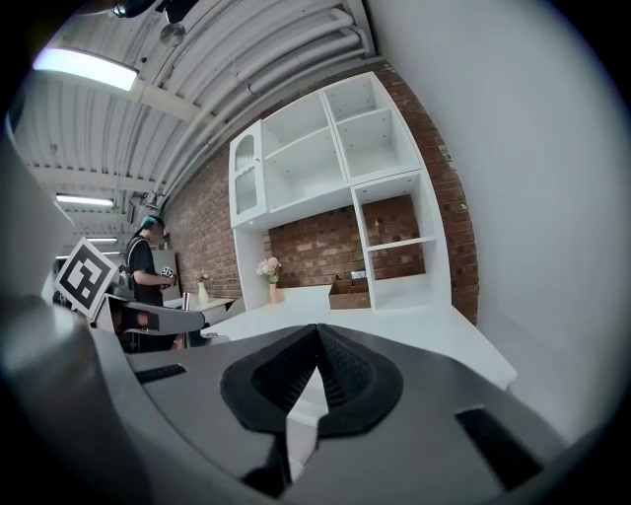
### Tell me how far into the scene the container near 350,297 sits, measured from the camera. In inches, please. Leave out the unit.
24.9

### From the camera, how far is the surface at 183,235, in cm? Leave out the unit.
188.1

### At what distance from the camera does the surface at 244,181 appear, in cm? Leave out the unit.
78.3

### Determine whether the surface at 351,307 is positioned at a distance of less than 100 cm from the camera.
Yes

